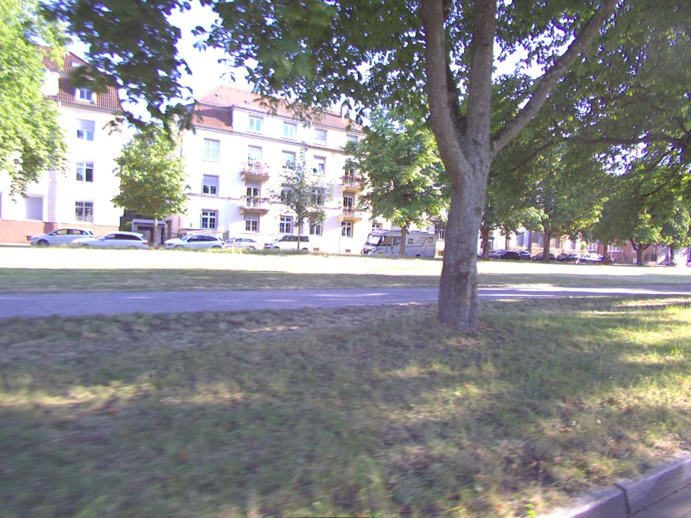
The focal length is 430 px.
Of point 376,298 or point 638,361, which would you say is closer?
point 638,361

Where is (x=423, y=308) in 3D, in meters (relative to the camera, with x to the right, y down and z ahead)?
(1.44, 0.89, 7.88)

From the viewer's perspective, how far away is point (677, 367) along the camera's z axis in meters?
5.38

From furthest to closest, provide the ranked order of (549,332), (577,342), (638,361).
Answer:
(549,332)
(577,342)
(638,361)

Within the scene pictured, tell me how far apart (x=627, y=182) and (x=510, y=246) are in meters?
50.1

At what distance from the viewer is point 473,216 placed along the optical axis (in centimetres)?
617

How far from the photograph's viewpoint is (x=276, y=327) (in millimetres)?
5910

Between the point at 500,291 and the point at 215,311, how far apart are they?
7.98 metres

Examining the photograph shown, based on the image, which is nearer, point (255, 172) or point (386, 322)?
point (386, 322)

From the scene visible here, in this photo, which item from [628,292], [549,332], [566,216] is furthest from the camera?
[566,216]

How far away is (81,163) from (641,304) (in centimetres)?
3992

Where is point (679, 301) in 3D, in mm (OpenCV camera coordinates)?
(8628, 1053, 11223)

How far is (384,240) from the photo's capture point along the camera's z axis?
40.1 metres

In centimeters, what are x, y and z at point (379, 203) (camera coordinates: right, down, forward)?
(278, -446, 3540)

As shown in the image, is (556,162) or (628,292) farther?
(628,292)

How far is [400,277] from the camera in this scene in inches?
641

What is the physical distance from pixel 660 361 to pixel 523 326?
5.63 feet

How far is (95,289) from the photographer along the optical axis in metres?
7.92

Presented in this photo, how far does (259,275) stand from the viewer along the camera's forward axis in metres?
13.6

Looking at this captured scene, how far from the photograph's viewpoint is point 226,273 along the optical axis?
1313cm

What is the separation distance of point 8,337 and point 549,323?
754cm

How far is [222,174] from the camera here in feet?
137

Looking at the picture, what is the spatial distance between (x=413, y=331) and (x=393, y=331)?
30 cm
